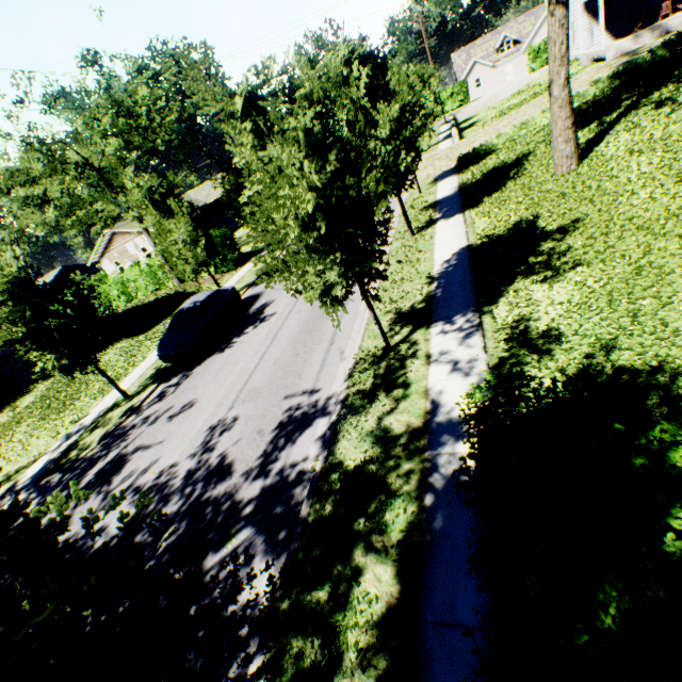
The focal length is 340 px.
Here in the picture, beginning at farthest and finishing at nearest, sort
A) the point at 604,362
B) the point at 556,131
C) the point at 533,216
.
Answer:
the point at 556,131 > the point at 533,216 > the point at 604,362

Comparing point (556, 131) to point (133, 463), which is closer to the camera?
point (133, 463)

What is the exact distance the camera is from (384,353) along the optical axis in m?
8.49

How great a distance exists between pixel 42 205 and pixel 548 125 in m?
70.7

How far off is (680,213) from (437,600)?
8.96m

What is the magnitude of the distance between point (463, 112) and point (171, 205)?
42.1 metres

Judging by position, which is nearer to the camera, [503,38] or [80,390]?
[80,390]

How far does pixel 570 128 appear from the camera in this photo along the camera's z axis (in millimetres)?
11430

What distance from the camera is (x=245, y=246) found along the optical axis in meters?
31.7

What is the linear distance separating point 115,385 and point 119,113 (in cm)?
1485

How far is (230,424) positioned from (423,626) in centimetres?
655

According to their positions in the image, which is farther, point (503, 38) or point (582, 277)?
point (503, 38)

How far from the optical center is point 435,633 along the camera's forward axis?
3.74 m

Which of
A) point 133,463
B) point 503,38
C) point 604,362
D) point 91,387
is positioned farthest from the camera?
point 503,38

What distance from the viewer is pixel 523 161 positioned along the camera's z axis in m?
15.6

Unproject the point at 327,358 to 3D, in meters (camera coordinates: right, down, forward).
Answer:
(-0.38, 0.50, 9.68)

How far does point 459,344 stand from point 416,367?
3.55 feet

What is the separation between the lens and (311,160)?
5.59 metres

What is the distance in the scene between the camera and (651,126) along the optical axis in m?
11.2

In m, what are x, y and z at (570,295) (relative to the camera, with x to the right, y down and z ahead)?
(4.80, -0.95, 7.13)

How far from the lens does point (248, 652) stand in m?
2.59

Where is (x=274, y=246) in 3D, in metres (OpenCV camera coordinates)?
(-1.29, -1.83, 6.61)

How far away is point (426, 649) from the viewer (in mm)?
3668
